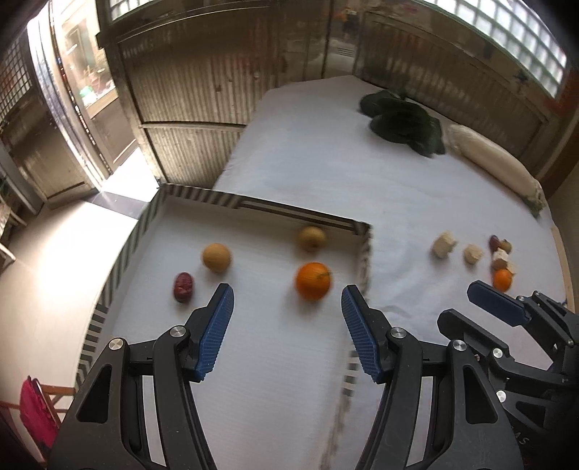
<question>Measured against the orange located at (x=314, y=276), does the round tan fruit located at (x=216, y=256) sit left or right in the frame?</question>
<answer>left</answer>
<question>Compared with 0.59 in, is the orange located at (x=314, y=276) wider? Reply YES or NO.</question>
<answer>YES</answer>
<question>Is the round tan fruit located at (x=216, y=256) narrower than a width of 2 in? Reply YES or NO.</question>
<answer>YES</answer>
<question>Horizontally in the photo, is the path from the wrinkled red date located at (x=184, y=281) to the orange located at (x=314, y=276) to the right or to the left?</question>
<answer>right</answer>
